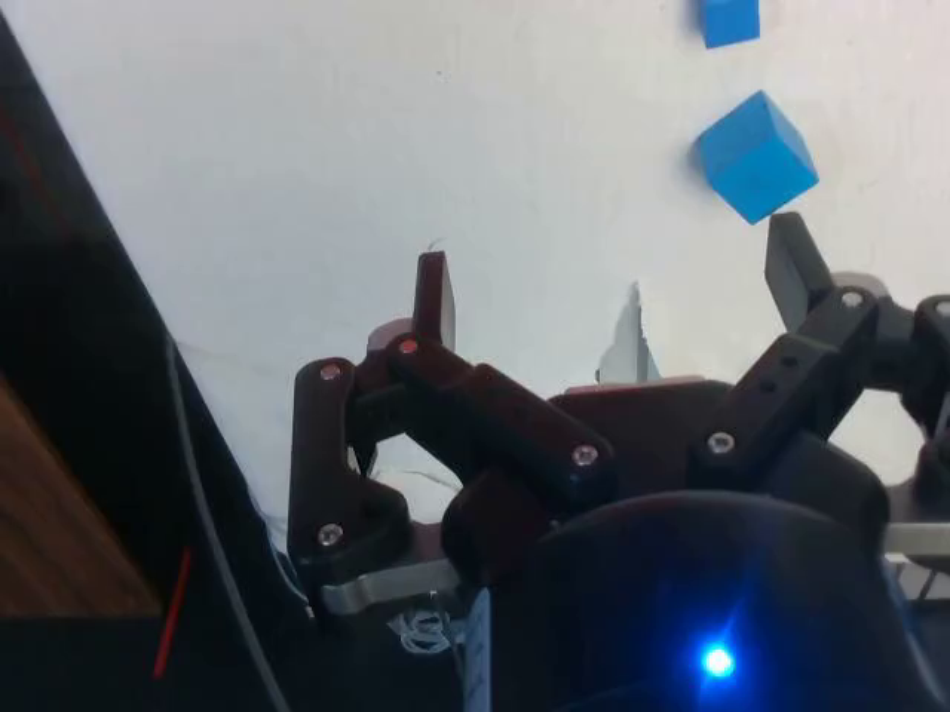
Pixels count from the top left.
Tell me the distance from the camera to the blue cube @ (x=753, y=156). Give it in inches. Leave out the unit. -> 21.1
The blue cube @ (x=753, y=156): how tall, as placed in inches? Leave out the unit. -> 2.0
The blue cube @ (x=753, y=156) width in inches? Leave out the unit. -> 2.5
